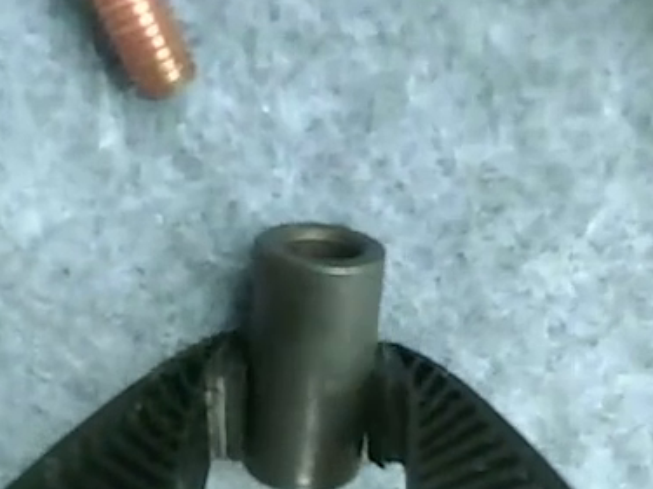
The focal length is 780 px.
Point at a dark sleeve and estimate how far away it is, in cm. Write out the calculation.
Position in the image: (312, 341)
Endpoints: (242, 352), (372, 363)
Apparent size = √((372 - 242)² + (363 - 352)²) = 130 px
Physical size ≈ 1.8 cm
Depth = focal length × physical size / apparent size = 780 × 1.8 / 130 = 10.8 cm
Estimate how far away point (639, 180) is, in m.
0.113
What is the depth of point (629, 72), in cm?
10.8
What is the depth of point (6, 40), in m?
0.103
